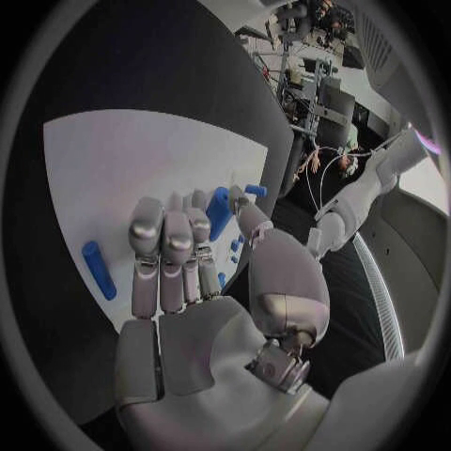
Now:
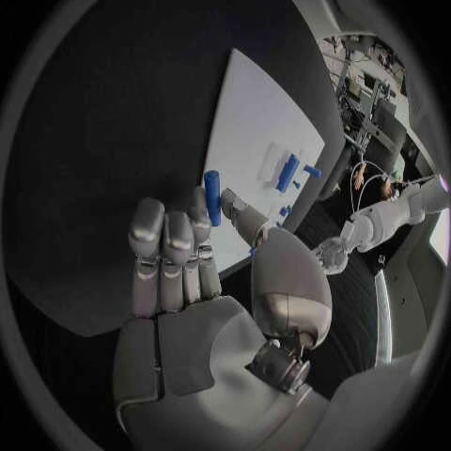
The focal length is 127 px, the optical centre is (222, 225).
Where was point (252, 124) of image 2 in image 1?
[124, 197]
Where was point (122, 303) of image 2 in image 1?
[91, 396]
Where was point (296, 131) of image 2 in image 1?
[215, 157]
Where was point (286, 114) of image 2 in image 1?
[185, 145]
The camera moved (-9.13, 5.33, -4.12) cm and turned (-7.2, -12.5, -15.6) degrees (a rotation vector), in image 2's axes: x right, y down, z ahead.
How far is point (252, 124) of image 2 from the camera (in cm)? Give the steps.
In image 1: (124, 197)
Lens distortion: too large to triangulate
Estimated depth ≈ 13.9 cm
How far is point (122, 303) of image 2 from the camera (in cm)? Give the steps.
In image 1: (91, 396)
Lens distortion: too large to triangulate
Estimated depth ≈ 20.3 cm
